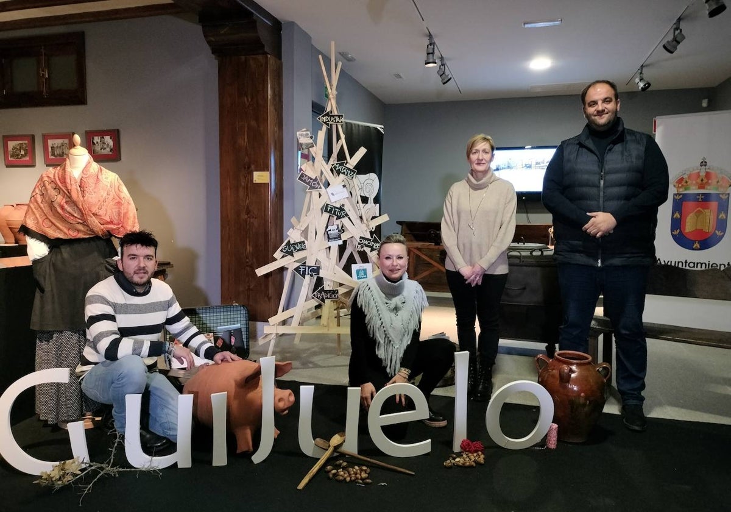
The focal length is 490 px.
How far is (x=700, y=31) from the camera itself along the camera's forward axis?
401 centimetres

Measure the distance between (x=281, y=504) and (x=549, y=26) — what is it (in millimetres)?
3916

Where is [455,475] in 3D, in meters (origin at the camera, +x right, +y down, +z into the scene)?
(0.32, 0.79, 1.76)

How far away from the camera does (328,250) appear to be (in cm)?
337

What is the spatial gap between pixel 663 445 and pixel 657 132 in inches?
127

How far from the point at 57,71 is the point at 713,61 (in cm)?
606

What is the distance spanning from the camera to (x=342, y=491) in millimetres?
1653

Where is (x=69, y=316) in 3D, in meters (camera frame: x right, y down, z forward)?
(-1.30, 0.26, 2.16)

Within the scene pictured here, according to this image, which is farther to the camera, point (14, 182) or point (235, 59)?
point (14, 182)

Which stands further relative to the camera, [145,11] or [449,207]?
[145,11]

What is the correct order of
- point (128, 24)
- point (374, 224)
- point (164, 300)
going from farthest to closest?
1. point (128, 24)
2. point (374, 224)
3. point (164, 300)

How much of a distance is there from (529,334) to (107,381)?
7.49 ft

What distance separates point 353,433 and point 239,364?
50 centimetres

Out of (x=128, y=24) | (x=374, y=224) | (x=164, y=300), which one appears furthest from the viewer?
(x=128, y=24)

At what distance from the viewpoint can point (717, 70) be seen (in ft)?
16.9

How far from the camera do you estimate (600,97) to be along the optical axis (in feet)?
6.90

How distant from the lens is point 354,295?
2.08 metres

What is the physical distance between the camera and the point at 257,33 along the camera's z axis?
346cm

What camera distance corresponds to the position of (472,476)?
5.77 ft

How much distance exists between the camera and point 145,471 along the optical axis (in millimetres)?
1756

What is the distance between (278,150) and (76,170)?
1722 millimetres

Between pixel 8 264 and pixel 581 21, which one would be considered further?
pixel 581 21

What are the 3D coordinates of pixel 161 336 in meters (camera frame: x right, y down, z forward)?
(-0.92, 0.36, 2.21)
